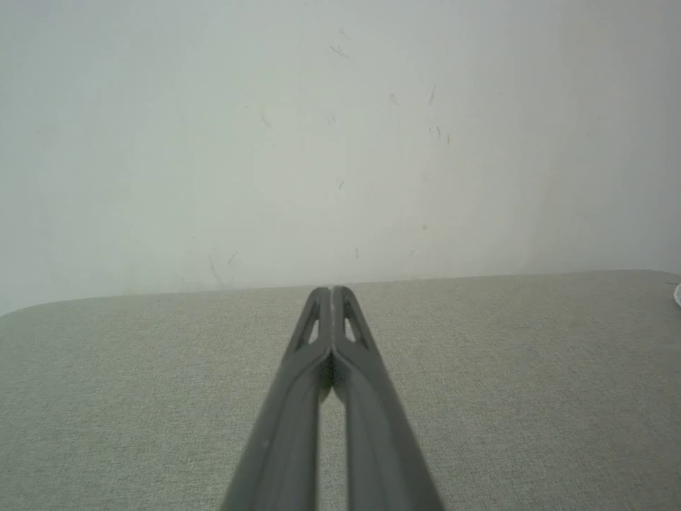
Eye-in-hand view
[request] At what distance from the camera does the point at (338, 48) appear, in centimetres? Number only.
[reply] 50.1
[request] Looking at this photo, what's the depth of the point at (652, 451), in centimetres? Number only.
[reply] 22.8
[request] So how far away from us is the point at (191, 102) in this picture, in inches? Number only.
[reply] 20.2
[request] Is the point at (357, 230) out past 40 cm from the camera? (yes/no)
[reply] yes
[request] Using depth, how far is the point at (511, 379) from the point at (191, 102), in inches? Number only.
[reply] 21.3
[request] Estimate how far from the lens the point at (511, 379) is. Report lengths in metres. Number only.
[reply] 0.288
